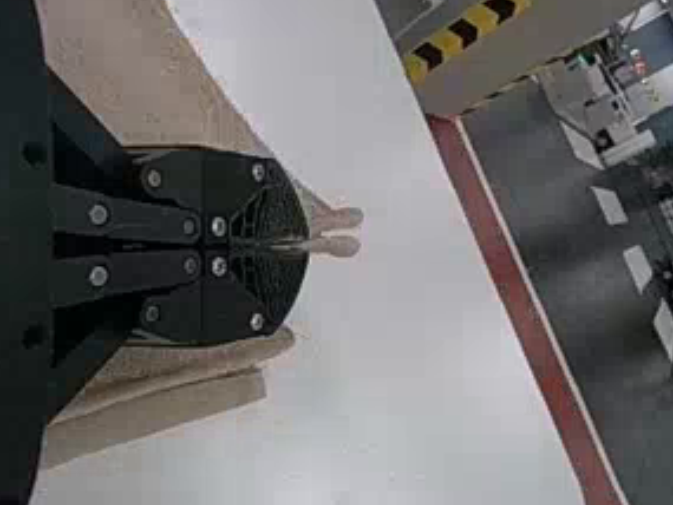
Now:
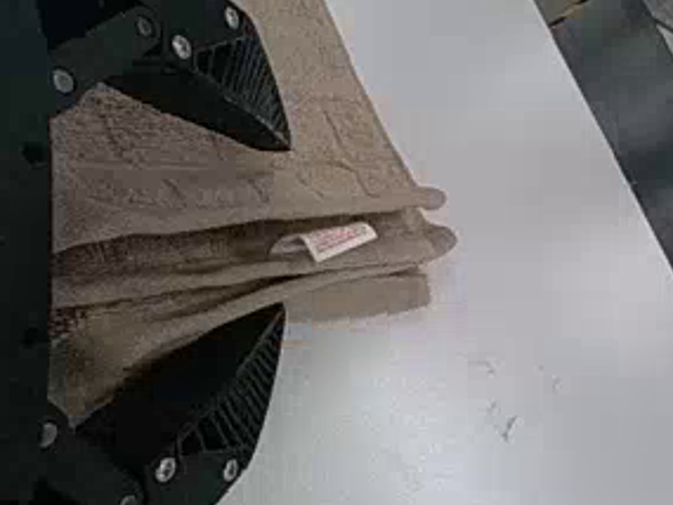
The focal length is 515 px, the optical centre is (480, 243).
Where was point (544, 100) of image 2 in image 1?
[433, 229]
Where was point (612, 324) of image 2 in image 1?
[478, 450]
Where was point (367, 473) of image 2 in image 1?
out of view
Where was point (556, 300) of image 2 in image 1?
[424, 432]
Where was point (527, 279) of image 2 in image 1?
[398, 414]
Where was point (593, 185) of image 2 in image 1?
[473, 309]
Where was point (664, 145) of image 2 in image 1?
[560, 231]
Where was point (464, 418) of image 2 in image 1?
out of view
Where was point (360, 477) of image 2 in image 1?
out of view
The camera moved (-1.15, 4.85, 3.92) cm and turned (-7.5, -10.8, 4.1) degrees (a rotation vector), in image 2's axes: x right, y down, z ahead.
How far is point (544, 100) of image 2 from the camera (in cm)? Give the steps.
Same point in image 1: (433, 229)
Lens distortion: small
With the camera's turn undone = (433, 229) rotated by (7.5, 10.8, -4.1) degrees = (527, 161)
Parallax in y = 161 - 100 = 61 px
Pixels from centre = 161 - 243 = -82 px
Depth = (focal length × move down - pixels from centre × move ahead) / parallax = (515 × 4.85 - (-82) × 3.92) / 61 = (2497.75 - (-321.44)) / 61 = 2819.19 / 61 = 46.2 cm
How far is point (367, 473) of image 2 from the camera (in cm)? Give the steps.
Same point in image 1: out of view, so can't triangulate
Depth by eye ≈ 19.9 cm
